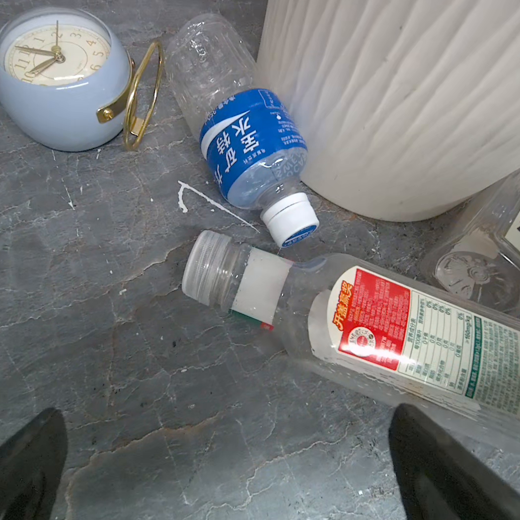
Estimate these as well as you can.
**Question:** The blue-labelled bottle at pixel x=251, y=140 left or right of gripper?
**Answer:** Right

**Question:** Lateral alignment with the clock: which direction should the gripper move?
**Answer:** Left

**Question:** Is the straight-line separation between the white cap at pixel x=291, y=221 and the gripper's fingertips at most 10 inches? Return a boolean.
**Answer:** True

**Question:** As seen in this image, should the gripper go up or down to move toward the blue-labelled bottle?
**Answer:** Up

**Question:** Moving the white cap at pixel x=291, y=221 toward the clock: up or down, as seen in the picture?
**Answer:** Up

